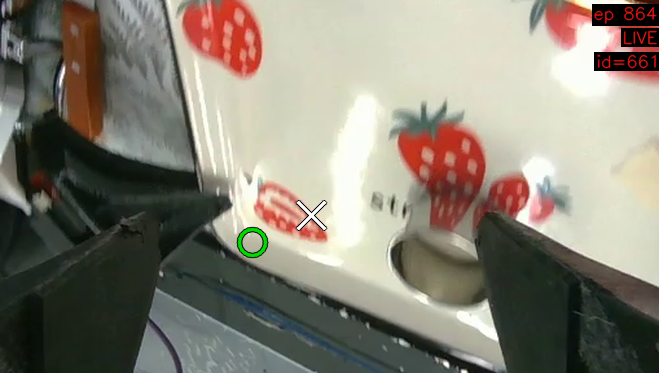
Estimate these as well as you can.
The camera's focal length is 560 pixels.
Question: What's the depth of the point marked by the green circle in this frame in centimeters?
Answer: Approximately 43.3 centimeters.

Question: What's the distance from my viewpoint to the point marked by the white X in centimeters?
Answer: Approximately 37.7 centimeters.

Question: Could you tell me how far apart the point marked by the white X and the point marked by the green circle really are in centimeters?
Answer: Approximately 7.7 centimeters.

